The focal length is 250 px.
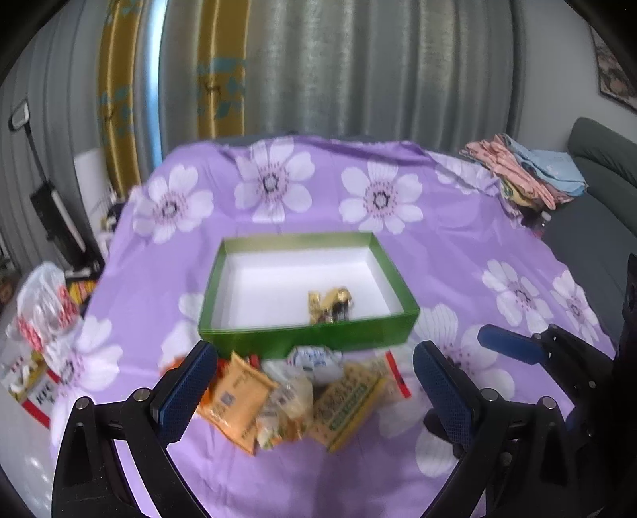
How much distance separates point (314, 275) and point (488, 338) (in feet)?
1.069

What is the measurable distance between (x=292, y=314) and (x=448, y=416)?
31.1 cm

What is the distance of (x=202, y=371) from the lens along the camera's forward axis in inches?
3.47

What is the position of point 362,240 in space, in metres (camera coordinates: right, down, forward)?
(0.085, -0.059, 0.439)

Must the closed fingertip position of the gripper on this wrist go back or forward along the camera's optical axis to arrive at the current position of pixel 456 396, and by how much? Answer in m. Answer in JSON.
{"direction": "back", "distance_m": 0.065}

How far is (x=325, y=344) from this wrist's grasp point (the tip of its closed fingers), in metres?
0.169

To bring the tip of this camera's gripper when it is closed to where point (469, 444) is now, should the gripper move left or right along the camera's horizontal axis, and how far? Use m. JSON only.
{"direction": "right", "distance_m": 0.046}

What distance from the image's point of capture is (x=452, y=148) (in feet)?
3.343

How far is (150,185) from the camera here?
55.2cm

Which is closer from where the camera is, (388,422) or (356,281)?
(388,422)

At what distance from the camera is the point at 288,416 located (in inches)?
7.85

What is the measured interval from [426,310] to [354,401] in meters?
0.214

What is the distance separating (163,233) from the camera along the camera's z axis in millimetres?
517

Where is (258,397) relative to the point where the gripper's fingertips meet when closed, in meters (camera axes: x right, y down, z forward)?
(-0.060, 0.097, 0.099)

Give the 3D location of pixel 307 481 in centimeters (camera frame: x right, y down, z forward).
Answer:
(-0.9, 20.7, 17.7)

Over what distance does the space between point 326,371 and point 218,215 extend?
0.527m

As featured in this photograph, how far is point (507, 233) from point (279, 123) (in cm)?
95.5

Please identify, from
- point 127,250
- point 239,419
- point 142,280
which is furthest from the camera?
point 127,250

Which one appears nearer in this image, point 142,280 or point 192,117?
point 142,280

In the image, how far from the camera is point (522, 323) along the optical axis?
34.4cm

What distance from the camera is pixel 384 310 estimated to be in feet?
1.237

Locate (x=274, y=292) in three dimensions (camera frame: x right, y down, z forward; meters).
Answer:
(-0.069, 0.033, 0.400)

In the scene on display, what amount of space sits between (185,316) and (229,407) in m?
0.177

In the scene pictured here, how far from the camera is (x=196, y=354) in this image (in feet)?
0.295

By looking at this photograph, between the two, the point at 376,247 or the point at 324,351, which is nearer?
the point at 324,351

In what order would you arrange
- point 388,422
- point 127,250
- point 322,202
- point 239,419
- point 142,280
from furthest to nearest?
point 322,202 → point 127,250 → point 142,280 → point 388,422 → point 239,419

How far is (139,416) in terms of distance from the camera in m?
0.051
